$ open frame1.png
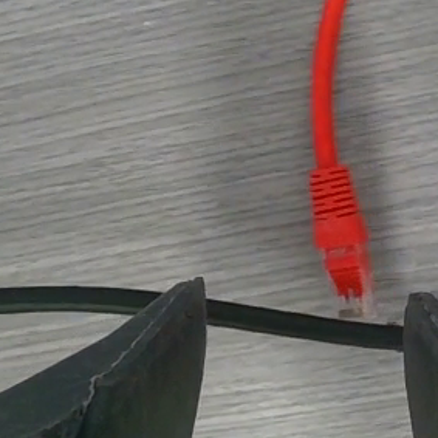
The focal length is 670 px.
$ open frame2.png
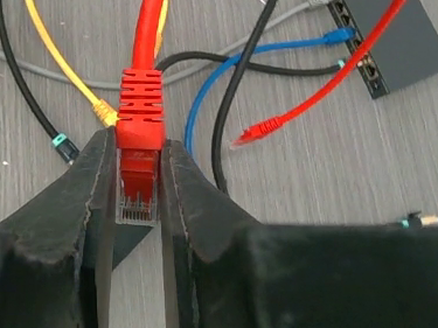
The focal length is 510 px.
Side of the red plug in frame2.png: left.
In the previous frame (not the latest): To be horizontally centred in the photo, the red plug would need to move left.
